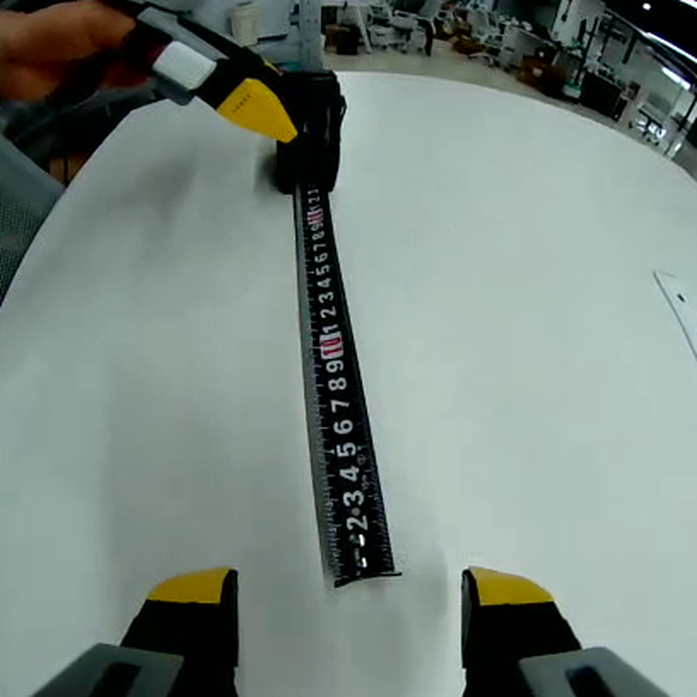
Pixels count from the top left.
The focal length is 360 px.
The z-distance from the camera to the tape measure @ <354, 535> is 13.1 cm.
Width-wise, the tape measure @ <354, 535> comes in at 2.4 cm.
